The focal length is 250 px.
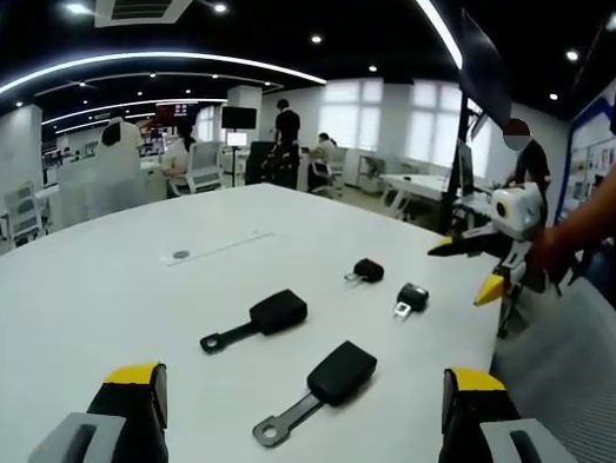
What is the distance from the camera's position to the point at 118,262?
45.0 centimetres

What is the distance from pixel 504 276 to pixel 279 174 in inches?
107.61

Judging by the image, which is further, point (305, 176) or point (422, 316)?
point (305, 176)

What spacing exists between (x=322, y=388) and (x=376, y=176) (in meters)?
4.286

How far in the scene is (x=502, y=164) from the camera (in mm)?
2687

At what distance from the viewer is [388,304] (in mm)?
399

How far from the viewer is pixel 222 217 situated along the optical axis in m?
0.753

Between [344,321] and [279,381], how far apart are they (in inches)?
5.66

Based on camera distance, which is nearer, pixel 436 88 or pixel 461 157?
pixel 461 157

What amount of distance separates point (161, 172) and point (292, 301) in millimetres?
2697

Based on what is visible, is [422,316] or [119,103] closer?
[422,316]

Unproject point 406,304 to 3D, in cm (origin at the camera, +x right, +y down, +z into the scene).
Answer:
(17.0, 12.2, 39.0)

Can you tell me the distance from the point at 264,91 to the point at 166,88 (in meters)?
2.291

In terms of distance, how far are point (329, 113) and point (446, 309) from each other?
4811 mm

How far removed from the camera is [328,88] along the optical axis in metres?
4.405

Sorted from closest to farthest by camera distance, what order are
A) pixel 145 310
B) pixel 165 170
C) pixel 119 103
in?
1. pixel 145 310
2. pixel 165 170
3. pixel 119 103

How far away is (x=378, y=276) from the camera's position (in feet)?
1.531

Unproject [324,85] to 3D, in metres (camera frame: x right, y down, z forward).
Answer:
(0.341, -2.960, 4.433)

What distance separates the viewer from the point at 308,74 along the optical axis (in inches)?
168.02

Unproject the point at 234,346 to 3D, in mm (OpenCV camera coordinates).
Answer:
(-95, 149, 291)

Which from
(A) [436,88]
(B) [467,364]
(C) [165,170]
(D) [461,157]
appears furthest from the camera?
(A) [436,88]

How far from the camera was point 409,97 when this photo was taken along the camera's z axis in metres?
3.521

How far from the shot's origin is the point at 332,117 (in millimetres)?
4498
